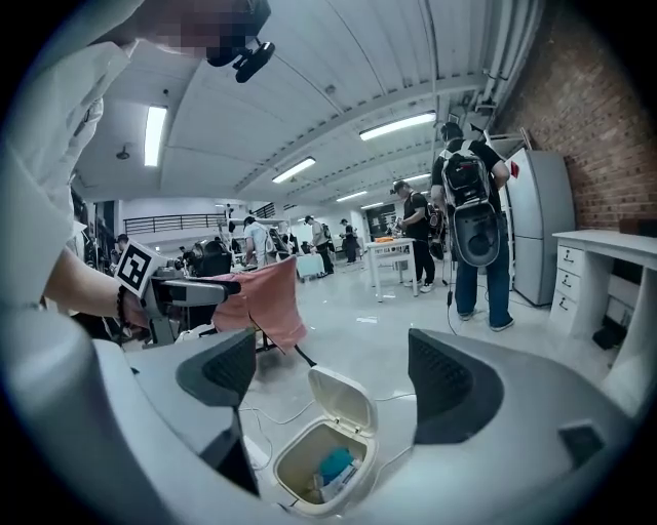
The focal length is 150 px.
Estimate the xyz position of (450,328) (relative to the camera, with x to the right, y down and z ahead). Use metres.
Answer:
(1.044, 0.639, 1.111)

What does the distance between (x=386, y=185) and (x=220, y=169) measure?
15.219ft

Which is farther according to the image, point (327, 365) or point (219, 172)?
point (219, 172)

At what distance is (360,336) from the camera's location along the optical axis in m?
1.35

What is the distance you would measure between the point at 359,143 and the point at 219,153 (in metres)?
2.84

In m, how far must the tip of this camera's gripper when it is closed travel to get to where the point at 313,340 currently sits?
1.51

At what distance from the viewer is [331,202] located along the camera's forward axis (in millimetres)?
4916

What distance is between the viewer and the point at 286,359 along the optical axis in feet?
3.81

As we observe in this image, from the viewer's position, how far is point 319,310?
2122mm

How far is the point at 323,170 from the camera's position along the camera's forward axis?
13.263 feet

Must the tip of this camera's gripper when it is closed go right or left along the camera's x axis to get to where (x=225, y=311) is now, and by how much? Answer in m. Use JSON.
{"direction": "left", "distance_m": 0.584}

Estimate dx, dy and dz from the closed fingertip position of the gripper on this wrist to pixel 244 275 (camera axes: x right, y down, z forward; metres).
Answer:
(-0.429, 0.040, 0.606)

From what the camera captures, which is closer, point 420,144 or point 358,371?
point 358,371

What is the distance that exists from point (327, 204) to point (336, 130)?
9.280ft

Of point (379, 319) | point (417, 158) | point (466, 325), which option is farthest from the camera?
point (417, 158)

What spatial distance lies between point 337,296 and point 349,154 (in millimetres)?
3242

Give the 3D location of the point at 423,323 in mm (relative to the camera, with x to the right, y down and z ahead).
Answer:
(881, 647, 1310)

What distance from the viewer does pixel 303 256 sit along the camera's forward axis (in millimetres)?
3878

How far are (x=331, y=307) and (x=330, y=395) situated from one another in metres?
1.89

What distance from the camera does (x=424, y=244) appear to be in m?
2.01

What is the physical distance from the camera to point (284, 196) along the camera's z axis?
4.85 meters

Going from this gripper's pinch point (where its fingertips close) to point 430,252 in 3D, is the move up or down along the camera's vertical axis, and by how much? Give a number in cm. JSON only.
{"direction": "up", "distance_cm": 11.2}

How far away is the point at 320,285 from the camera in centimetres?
339.8

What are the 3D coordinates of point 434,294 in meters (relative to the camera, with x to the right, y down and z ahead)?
(1.380, 0.514, 1.842)

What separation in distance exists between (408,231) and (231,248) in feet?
11.87

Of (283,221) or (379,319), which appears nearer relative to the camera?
(379,319)

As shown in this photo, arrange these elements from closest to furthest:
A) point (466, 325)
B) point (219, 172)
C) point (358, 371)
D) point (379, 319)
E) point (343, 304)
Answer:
1. point (358, 371)
2. point (466, 325)
3. point (379, 319)
4. point (343, 304)
5. point (219, 172)
